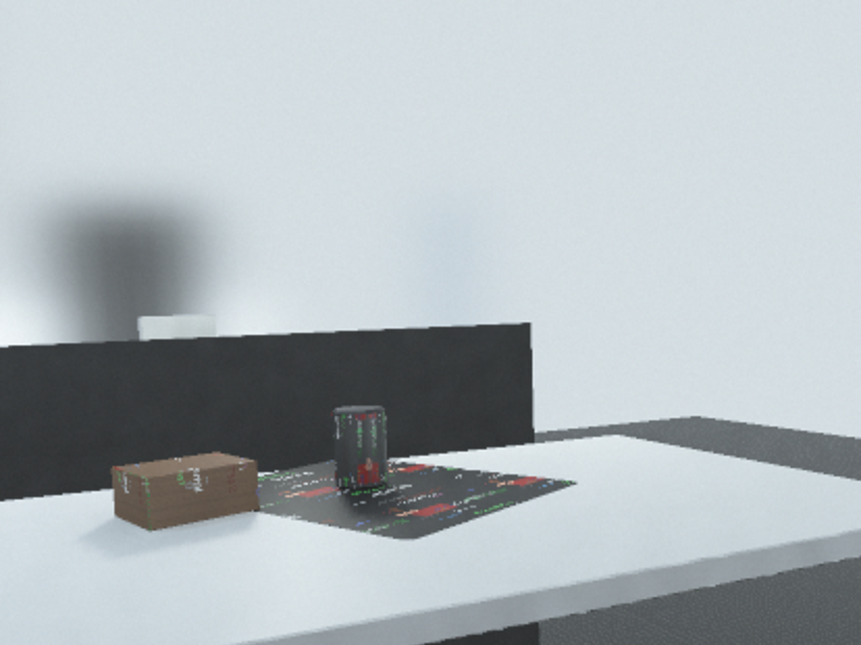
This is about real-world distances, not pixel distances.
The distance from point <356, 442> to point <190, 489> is 24.2 cm.
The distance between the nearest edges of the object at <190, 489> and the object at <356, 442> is 13.8 cm.
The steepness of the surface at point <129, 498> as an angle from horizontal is 90 deg.
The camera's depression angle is 0 deg.
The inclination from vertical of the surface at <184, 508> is 0 deg.
